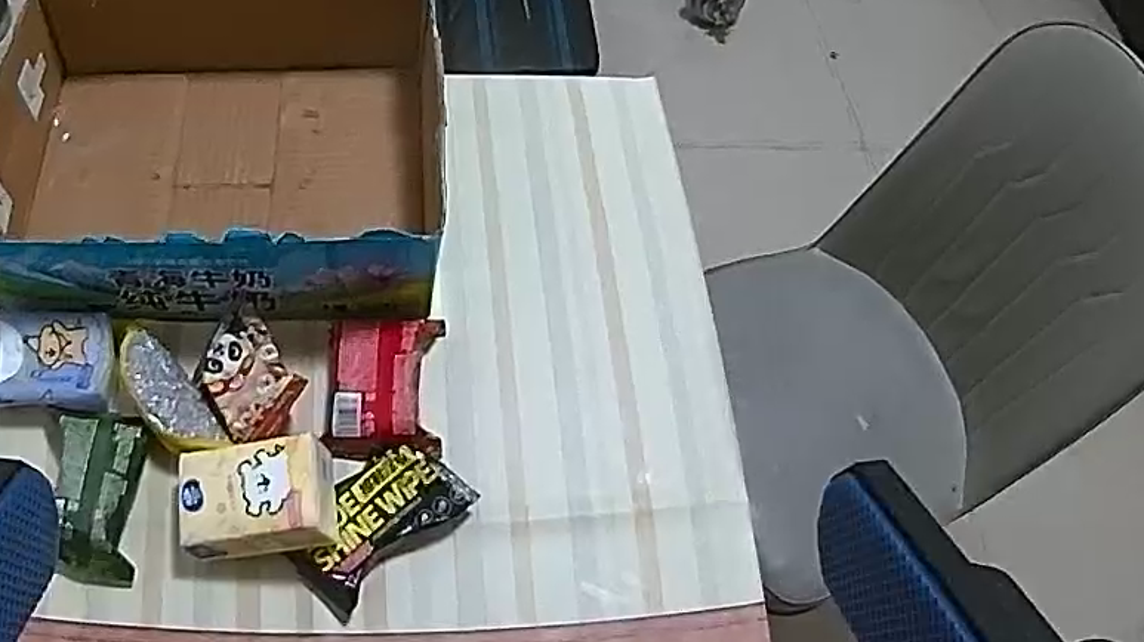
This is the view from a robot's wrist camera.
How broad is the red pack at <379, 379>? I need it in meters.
0.06 m.
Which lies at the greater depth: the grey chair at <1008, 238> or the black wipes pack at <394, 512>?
The grey chair.
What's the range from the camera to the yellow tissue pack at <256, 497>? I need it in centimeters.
53 cm.
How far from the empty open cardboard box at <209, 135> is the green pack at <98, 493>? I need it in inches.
13 in.
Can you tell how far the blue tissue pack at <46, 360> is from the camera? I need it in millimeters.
601 mm.
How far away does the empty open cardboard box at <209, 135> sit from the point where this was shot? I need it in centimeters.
75 cm.
